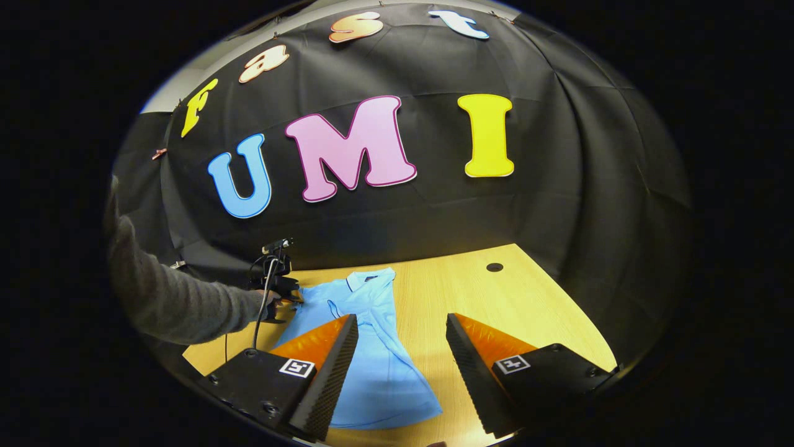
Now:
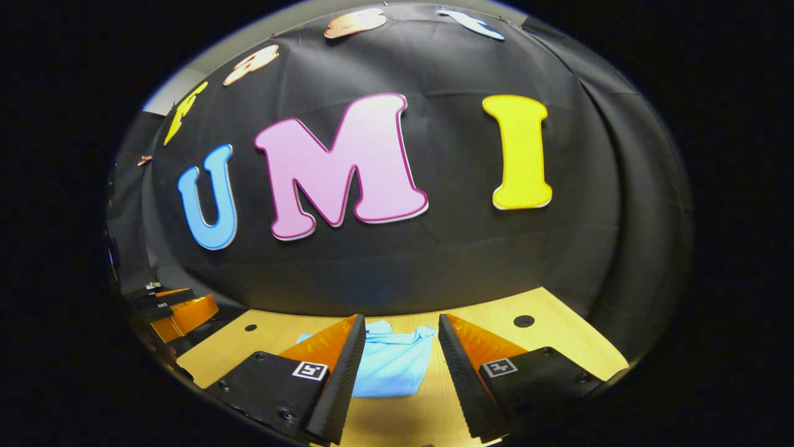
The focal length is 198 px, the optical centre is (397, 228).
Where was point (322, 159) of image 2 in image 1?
[341, 144]
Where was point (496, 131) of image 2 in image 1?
[468, 121]
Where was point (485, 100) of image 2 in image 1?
[460, 99]
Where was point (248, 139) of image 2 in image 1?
[278, 129]
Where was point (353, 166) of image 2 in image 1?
[364, 148]
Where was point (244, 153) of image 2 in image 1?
[275, 140]
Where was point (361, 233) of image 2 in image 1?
[369, 194]
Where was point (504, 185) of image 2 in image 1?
[473, 160]
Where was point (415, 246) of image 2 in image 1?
[408, 203]
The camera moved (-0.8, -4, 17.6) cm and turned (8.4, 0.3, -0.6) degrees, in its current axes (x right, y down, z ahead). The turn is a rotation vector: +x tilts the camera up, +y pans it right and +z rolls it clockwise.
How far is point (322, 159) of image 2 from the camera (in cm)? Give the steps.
Same point in image 1: (341, 144)
Lens distortion: too large to triangulate
Estimated depth ≈ 36.0 cm
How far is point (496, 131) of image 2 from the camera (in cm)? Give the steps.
Same point in image 1: (468, 121)
Lens distortion: too large to triangulate
Estimated depth ≈ 32.9 cm
